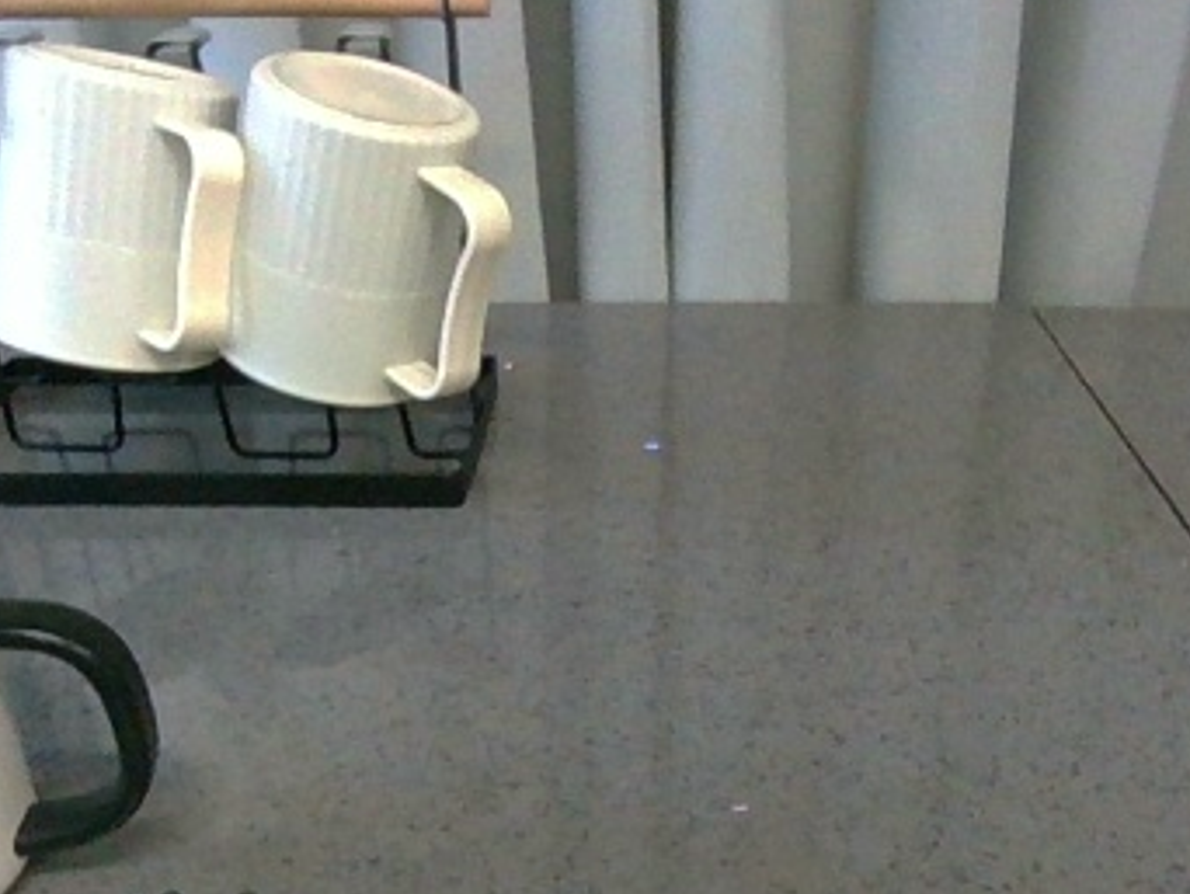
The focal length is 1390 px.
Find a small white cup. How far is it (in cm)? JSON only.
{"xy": [120, 158], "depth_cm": 44.6}
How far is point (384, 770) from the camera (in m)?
0.376
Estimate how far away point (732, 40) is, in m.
0.672
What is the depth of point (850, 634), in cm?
43.8
